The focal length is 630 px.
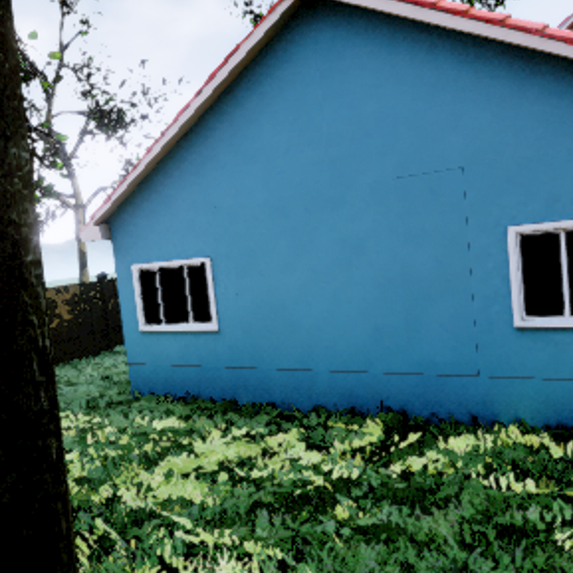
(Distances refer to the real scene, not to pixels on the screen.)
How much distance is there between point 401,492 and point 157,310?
646 centimetres

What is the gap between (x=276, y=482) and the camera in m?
8.12

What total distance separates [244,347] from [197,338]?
109 cm

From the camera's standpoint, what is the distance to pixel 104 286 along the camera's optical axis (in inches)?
759

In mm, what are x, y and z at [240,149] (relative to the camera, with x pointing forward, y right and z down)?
(11274, -877, -2386)

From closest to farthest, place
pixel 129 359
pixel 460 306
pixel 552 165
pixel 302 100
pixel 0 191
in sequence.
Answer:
pixel 0 191, pixel 552 165, pixel 460 306, pixel 302 100, pixel 129 359

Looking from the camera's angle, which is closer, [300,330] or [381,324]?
[381,324]

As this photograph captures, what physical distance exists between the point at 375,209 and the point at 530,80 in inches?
102

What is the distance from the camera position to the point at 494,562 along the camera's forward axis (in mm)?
6248

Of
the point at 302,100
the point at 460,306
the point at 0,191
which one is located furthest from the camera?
the point at 302,100

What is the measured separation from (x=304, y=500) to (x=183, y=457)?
2.26 meters

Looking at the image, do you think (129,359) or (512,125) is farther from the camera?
(129,359)

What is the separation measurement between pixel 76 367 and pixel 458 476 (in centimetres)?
1241

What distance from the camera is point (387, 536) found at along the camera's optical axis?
7.18 meters

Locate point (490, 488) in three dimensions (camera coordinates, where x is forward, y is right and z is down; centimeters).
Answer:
(796, 229, 238)

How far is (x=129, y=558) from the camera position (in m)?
6.05

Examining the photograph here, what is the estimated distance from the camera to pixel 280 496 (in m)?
7.84

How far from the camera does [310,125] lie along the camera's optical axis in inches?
418

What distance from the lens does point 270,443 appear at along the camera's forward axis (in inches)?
380

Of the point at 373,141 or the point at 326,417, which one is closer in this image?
the point at 373,141

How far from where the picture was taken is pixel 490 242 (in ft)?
31.5

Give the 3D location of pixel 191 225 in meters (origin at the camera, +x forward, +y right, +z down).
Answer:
(11.99, -1.87, -1.16)

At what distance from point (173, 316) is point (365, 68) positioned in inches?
224
